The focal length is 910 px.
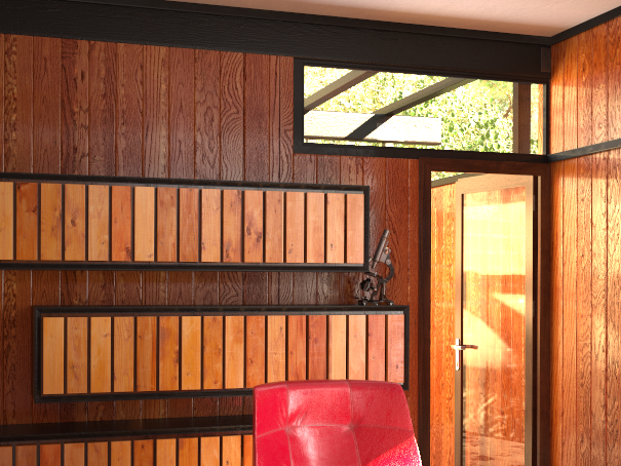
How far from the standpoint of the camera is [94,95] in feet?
13.3

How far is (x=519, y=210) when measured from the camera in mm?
4912

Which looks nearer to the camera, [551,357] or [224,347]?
[224,347]

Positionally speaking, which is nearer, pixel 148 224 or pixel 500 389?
pixel 148 224

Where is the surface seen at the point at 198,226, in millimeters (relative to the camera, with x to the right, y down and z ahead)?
(-477, -28, 3877)

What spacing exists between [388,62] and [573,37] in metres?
0.95

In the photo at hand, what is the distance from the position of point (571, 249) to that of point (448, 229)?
1.33m

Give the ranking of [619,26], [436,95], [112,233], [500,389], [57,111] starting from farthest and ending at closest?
[500,389]
[436,95]
[619,26]
[57,111]
[112,233]

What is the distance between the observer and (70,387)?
3644 millimetres

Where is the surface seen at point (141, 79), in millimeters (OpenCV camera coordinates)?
(-762, -688, 4120)

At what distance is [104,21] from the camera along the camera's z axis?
408 centimetres

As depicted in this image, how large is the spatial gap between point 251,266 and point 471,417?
1.95 m

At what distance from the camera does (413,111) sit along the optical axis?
180 inches

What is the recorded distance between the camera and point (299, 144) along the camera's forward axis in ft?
14.3

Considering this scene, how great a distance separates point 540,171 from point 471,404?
1399 millimetres

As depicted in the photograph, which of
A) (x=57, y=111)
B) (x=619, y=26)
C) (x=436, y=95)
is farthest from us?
(x=436, y=95)

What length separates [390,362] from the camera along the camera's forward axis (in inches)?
161

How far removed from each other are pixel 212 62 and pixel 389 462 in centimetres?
207

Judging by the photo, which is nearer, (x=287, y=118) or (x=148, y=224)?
(x=148, y=224)

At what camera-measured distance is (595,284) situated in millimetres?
4388

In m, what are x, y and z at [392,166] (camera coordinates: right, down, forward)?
(0.40, -0.32, 4.50)

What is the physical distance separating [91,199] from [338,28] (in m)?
1.51

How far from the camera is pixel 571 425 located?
4.53 metres
